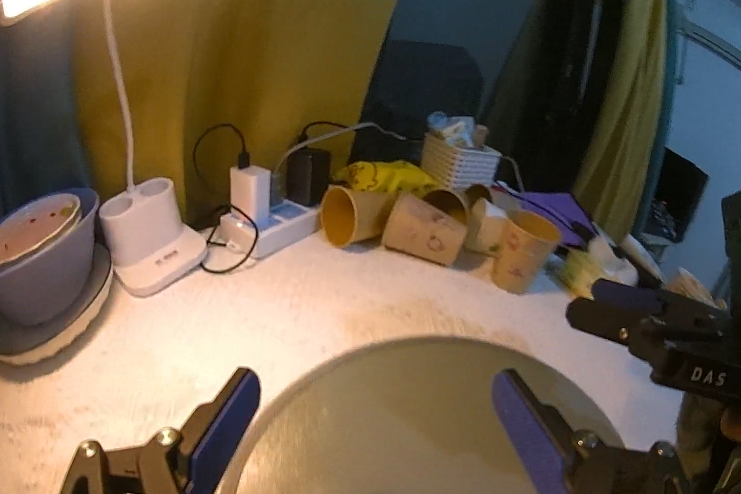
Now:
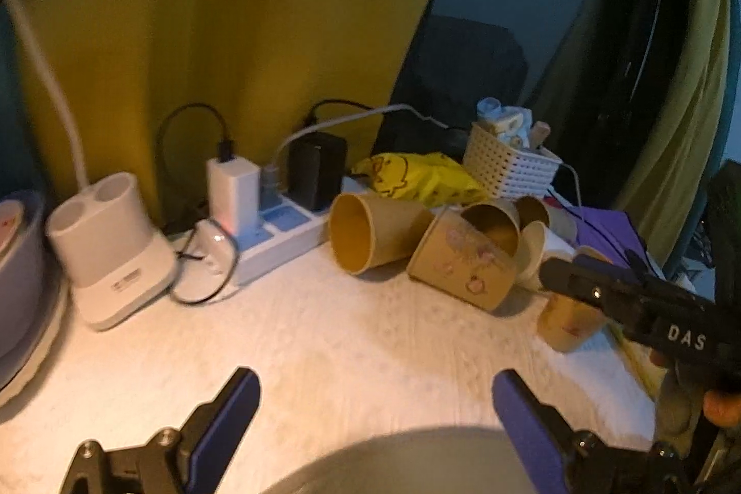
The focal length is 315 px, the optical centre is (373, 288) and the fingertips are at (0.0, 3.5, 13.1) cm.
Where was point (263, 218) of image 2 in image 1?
[271, 212]
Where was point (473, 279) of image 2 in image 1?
[432, 238]
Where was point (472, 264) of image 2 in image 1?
[430, 227]
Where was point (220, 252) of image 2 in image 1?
[242, 234]
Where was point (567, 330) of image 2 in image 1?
[511, 272]
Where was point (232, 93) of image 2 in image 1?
[242, 118]
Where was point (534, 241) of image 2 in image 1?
[481, 214]
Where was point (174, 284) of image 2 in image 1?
[204, 261]
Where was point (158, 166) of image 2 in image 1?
[189, 172]
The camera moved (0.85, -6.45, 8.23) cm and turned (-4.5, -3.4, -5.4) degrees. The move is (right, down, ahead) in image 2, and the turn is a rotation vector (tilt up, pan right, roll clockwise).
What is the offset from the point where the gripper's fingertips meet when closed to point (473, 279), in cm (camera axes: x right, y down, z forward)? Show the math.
Match in image 1: (432, 238)
Lens distortion: small
Corrected for the turn = (432, 238) rotated by (4.5, 3.4, 5.4) degrees = (458, 218)
Shift in y = 218 - 279 = -61 px
Pixels from centre = 218 - 288 = -70 px
Depth = (focal length * move down - pixels from centre * move ahead) / shift = (315 * (-6.45) - (-70) * 8.23) / (-61) = (-2031.75 - (-576.1)) / (-61) = -1455.65 / (-61) = 23.9 cm
Right of the camera ≈ 7.8 cm
Down from the camera ≈ -0.7 cm
Offset = (right, down, depth) - fingertips = (7.8, -0.7, 23.9) - (0.0, 3.5, 13.1) = (7.8, -4.2, 10.8) cm
Would the fingertips close on that exact spot? no
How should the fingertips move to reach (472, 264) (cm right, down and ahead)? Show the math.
Match in image 1: (430, 227)
Lens distortion: small
Corrected for the turn = (430, 227) rotated by (4.5, 3.4, 5.4) degrees = (458, 207)
Shift in y = 207 - 264 = -57 px
Pixels from centre = 207 - 288 = -81 px
Depth = (focal length * move down - pixels from centre * move ahead) / shift = (315 * (-6.45) - (-81) * 8.23) / (-57) = (-2031.75 - (-666.63)) / (-57) = -1365.12 / (-57) = 23.9 cm
Right of the camera ≈ 7.8 cm
Down from the camera ≈ -1.9 cm
Offset = (right, down, depth) - fingertips = (7.8, -1.9, 23.9) - (0.0, 3.5, 13.1) = (7.8, -5.4, 10.8) cm
Would the fingertips close on that exact spot? no
